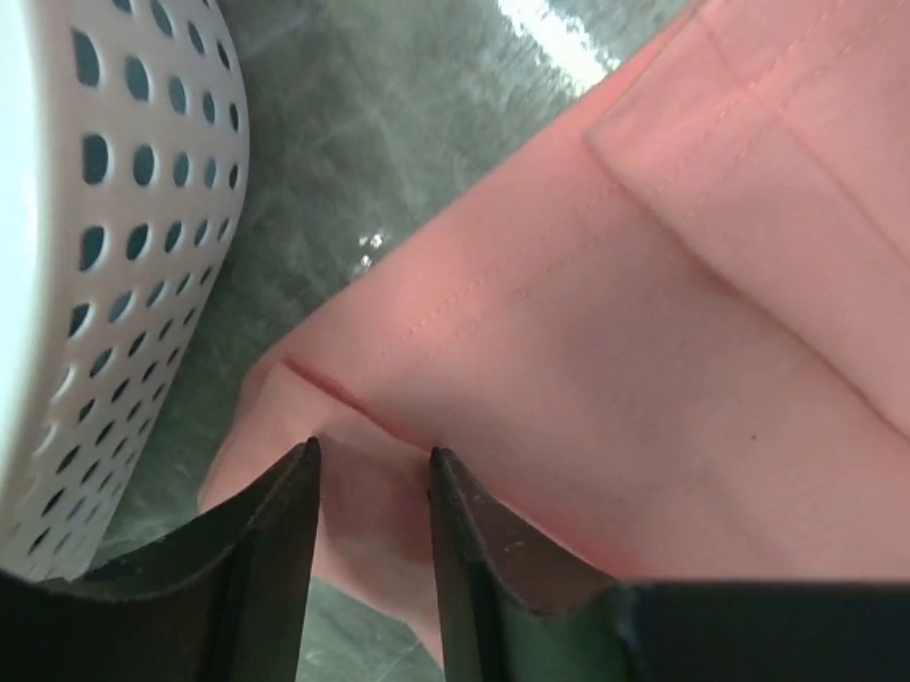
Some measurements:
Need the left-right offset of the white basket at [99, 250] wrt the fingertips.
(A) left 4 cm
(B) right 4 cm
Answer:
A
